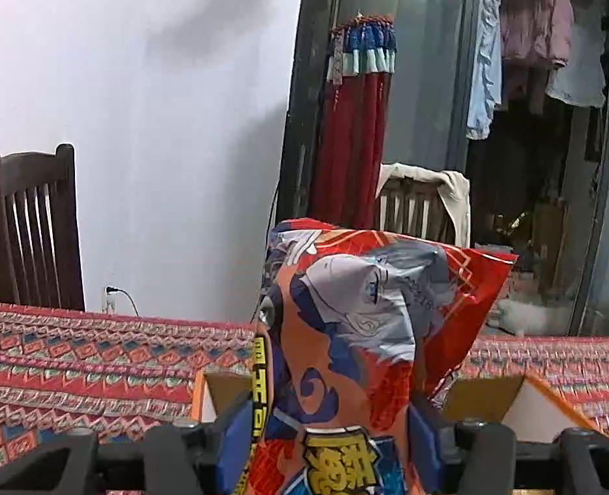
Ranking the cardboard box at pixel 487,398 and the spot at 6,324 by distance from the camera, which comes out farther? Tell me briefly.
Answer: The spot at 6,324 is more distant.
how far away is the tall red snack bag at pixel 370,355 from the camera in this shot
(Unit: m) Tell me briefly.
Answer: About 0.13 meters from the camera.
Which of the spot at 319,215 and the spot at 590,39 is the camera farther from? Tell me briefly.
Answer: It's the spot at 590,39.
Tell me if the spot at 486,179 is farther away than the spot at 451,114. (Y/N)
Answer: Y.
